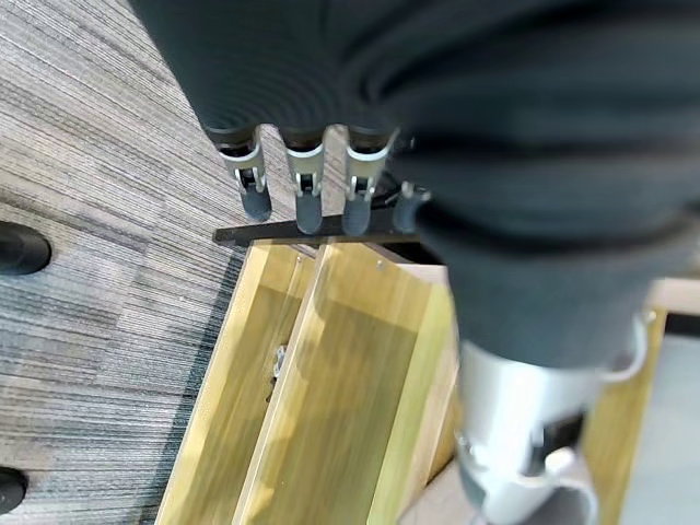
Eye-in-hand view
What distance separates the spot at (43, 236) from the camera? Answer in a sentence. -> It's roughly 42.9cm from the lens.
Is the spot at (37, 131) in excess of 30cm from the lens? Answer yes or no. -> yes
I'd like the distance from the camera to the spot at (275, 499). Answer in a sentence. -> The spot at (275, 499) sits about 36.4cm away.
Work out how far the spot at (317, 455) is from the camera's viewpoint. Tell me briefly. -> Maybe 39.4cm.
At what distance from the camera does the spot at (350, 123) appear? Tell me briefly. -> Estimated at 7.8cm.
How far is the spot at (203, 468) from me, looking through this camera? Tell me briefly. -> Close to 48.6cm.
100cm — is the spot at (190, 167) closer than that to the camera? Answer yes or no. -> yes
